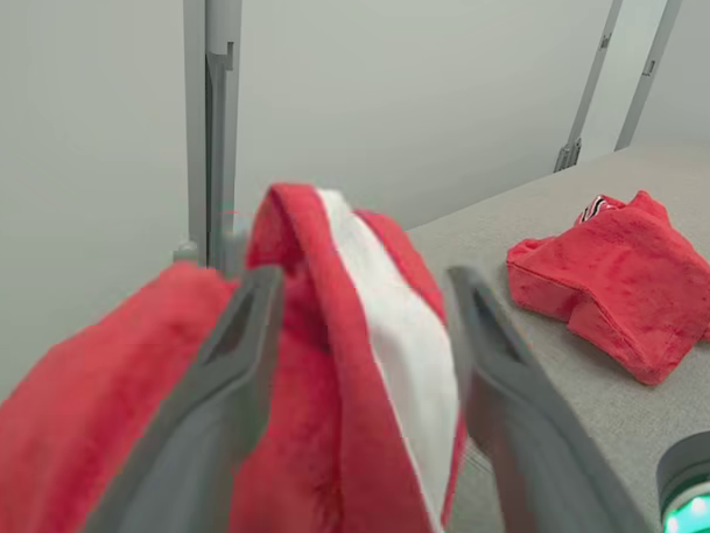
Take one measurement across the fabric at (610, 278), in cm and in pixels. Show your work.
Actual span ≈ 13.3 cm
Endpoints: (567, 230), (682, 358)
Apparent span = sqrt((682 - 567)^2 + (358 - 230)^2) = 172 px
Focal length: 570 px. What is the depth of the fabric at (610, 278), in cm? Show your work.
Depth = focal length * actual span / apparent span = 570 * 13.3 / 172 = 44.1 cm
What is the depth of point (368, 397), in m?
0.109
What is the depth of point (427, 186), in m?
1.129
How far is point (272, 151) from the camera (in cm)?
80.4
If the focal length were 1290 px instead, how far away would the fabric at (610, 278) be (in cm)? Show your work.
Depth = focal length * actual span / apparent span = 1290 * 13.3 / 172 = 99.8 cm
